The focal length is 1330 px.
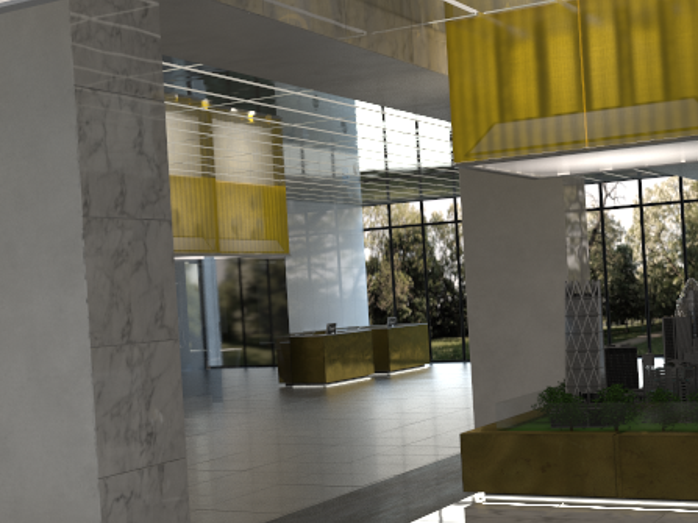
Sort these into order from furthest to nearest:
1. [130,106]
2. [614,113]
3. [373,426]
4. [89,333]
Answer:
[373,426]
[614,113]
[130,106]
[89,333]

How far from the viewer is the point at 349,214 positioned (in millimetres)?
50221

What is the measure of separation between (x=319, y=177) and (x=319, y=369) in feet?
19.9

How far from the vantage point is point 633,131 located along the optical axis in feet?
53.9

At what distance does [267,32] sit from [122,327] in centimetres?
458

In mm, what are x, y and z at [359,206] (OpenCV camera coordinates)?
(281, -2006, 51210)

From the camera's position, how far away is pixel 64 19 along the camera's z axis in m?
10.1

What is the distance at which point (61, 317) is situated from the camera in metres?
10.1

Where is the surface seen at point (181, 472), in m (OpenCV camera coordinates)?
(-1.37, 1.76, 11.12)

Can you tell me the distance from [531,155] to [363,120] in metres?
9.58

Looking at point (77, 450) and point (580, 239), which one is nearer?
point (77, 450)

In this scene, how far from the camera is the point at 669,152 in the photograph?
17.8 m

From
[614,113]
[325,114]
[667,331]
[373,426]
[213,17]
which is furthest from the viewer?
[373,426]

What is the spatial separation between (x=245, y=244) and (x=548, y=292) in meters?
15.7

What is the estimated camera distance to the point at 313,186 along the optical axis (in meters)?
40.6

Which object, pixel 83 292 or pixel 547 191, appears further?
pixel 547 191

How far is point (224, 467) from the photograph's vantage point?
21.4 m

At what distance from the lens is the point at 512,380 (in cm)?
2305

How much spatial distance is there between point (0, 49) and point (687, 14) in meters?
8.68

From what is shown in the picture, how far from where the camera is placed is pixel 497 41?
17018 mm

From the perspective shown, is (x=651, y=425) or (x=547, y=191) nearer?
(x=651, y=425)

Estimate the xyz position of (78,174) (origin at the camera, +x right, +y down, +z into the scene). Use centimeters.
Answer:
(-201, -68, 1001)

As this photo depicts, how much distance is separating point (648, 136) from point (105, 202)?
26.1 feet
